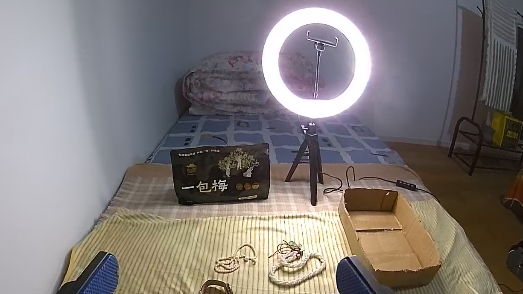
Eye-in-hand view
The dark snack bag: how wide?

142 millimeters.

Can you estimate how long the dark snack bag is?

235 millimeters.

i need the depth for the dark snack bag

634 millimeters.

